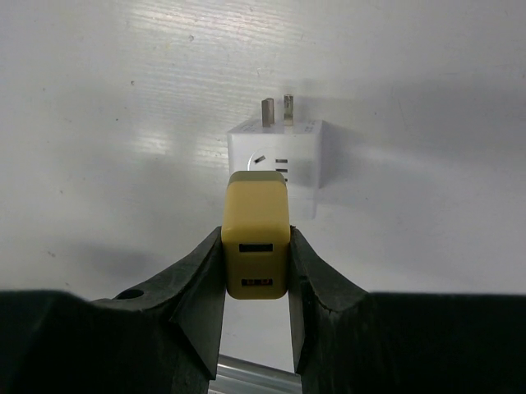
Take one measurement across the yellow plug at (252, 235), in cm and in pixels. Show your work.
Actual size ≈ 2.5 cm
Edge pixels: (221, 235), (289, 235)
Apparent size = 289 - 221 = 68 px
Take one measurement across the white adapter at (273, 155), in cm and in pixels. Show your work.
Actual size ≈ 5.9 cm
Edge pixels: (228, 153), (320, 158)
Apparent size = √((320 - 228)² + (158 - 153)²) = 92 px
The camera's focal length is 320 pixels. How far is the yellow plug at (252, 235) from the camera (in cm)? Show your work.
Depth = focal length × actual size / apparent size = 320 × 2.5 / 68 = 11.8 cm
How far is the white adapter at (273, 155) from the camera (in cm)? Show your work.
Depth = focal length × actual size / apparent size = 320 × 5.9 / 92 = 20.5 cm
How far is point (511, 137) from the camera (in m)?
0.23
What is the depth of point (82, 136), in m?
0.29
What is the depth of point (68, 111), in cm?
28.5
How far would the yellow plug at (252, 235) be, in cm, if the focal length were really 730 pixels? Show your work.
Depth = focal length × actual size / apparent size = 730 × 2.5 / 68 = 26.8 cm
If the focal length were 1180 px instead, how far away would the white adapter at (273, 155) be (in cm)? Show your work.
Depth = focal length × actual size / apparent size = 1180 × 5.9 / 92 = 75.7 cm
